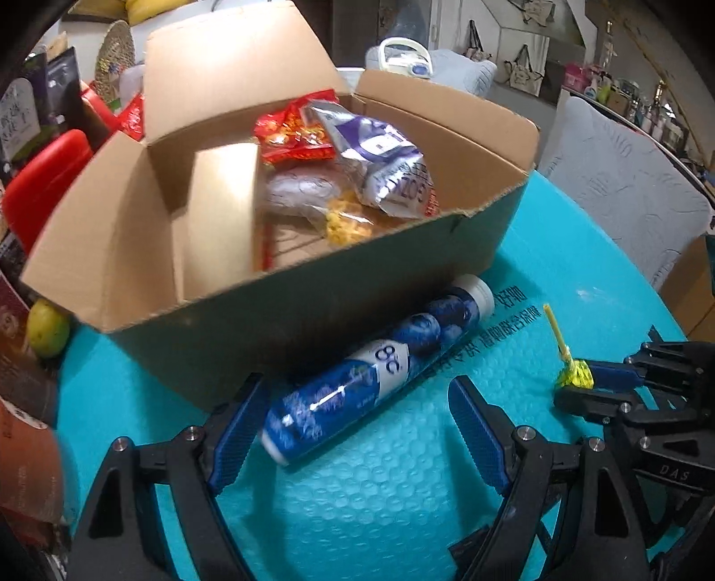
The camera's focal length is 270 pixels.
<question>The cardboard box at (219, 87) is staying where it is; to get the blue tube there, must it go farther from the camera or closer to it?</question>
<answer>farther</answer>
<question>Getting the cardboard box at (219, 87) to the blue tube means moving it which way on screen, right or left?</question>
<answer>right</answer>
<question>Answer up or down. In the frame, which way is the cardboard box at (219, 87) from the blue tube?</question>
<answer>up</answer>
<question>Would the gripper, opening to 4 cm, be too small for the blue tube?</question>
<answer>Nope.</answer>
